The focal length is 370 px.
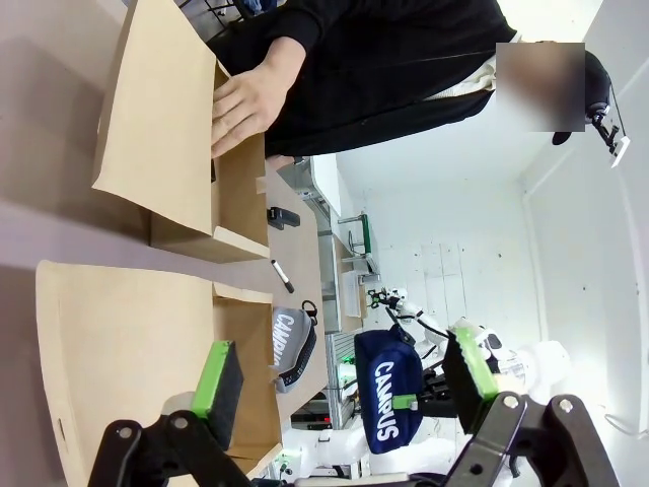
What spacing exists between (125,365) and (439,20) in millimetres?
770

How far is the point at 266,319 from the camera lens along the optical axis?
549mm

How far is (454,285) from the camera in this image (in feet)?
11.63

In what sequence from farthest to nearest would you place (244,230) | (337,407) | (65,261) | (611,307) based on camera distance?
(611,307), (337,407), (244,230), (65,261)

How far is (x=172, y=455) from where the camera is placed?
3.53 inches

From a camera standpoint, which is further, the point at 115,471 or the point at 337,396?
the point at 337,396

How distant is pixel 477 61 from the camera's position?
25.70 inches

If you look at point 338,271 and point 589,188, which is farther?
point 589,188

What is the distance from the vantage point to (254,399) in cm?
52.6

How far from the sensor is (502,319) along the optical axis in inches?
132.92

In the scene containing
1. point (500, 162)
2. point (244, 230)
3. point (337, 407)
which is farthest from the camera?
point (500, 162)

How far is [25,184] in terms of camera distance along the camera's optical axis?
0.23 m

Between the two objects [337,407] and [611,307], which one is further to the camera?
[611,307]

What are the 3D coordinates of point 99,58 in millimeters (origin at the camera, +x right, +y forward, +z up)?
(-252, 319, 214)

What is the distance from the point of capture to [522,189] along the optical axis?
11.984 ft

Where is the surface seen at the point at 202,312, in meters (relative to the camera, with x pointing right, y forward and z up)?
(-0.123, 0.354, -0.065)

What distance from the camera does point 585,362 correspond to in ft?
8.38

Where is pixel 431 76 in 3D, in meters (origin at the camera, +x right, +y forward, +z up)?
(0.221, 0.682, 0.356)

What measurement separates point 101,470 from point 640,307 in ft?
9.91

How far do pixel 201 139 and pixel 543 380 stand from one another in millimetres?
659

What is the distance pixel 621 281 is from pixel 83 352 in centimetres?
314.2

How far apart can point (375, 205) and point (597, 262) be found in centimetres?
228.2

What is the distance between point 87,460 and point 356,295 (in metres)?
2.34
